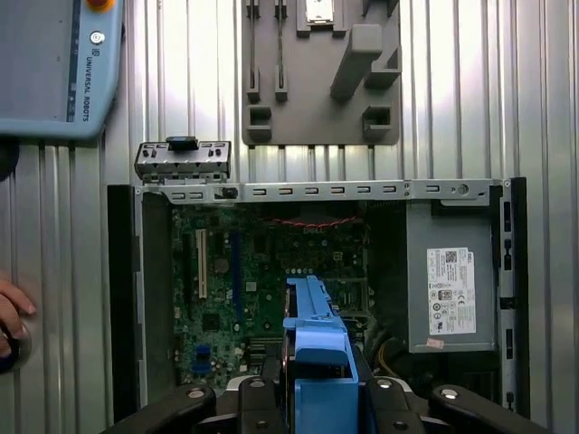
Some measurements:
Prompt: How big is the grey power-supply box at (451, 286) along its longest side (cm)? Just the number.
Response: 12.1

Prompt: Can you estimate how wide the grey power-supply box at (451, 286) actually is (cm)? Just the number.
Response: 7.6

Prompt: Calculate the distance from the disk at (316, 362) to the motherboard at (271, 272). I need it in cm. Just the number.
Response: 33.4

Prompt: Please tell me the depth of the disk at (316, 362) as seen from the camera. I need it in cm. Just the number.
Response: 12.6

